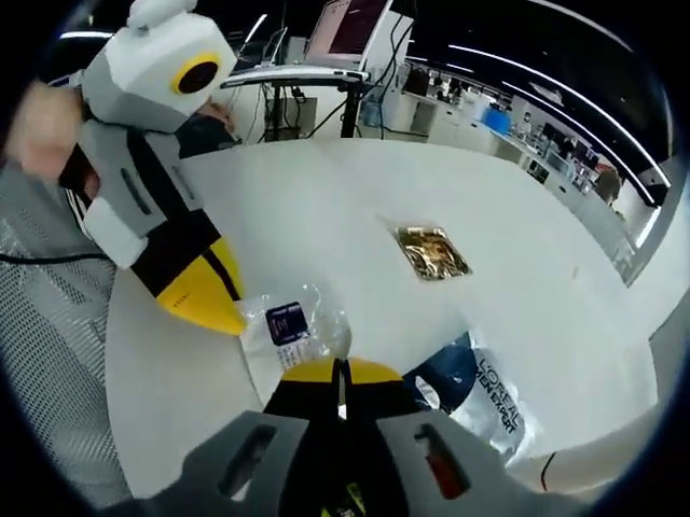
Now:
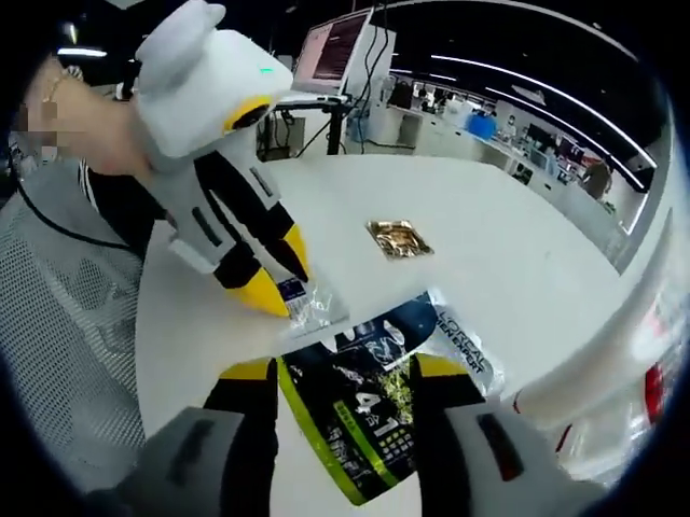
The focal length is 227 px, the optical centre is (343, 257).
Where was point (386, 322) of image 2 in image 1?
[419, 378]
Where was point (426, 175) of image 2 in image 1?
[452, 168]
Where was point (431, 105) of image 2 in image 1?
[446, 94]
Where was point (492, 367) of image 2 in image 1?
[524, 424]
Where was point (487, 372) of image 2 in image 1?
[519, 429]
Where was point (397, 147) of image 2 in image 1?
[410, 134]
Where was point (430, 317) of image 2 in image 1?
[470, 367]
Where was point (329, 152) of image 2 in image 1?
[343, 134]
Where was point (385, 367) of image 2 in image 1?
hidden
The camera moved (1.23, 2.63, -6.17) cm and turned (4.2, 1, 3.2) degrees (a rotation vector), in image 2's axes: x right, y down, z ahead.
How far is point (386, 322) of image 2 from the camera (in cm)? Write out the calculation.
Same point in image 1: (419, 378)
Lens distortion: too large to triangulate
Estimated depth ≈ 17.3 cm
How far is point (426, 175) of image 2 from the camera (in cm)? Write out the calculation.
Same point in image 1: (452, 168)
Lens distortion: too large to triangulate
Estimated depth ≈ 46.3 cm
